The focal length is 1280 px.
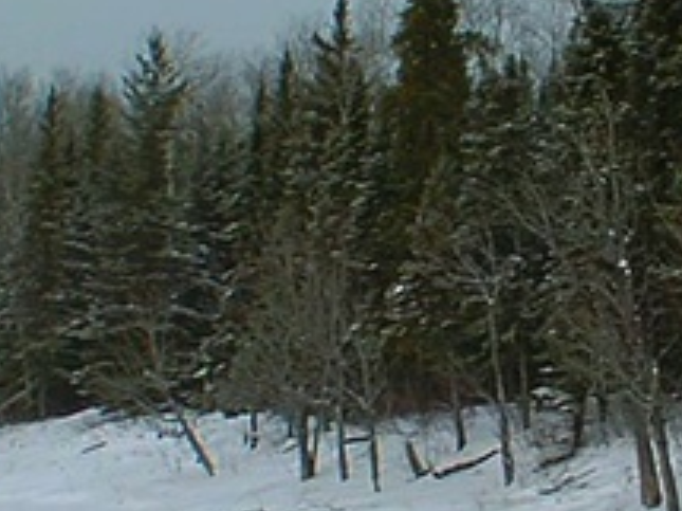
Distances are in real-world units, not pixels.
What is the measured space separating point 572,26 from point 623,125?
7.92 ft

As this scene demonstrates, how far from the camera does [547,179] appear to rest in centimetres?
2208

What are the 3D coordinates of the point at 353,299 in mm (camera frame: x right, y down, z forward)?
(296, 935, 27160)

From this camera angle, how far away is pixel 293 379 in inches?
1020

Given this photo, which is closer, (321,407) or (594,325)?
(594,325)

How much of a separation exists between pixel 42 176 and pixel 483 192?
21.0 metres

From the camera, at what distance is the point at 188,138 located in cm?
4465

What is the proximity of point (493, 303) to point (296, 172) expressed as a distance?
10.6m

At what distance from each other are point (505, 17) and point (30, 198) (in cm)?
1708

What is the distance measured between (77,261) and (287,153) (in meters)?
7.25

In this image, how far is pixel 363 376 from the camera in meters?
25.5

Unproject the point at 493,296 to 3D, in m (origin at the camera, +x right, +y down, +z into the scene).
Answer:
(2.75, 0.74, 22.79)

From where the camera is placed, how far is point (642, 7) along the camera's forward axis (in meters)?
22.1

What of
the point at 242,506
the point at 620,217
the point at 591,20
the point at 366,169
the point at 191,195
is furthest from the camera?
the point at 191,195

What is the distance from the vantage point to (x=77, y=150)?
42.6 meters

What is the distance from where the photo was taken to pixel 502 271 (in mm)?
23203

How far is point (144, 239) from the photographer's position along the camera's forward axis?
35.4 m

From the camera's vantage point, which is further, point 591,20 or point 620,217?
point 591,20

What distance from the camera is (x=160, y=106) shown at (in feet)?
137

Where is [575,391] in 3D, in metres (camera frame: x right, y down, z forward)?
(4.30, 2.49, 23.07)

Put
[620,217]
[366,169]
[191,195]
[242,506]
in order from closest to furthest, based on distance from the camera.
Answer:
[620,217] → [242,506] → [366,169] → [191,195]

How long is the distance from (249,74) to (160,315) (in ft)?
74.8
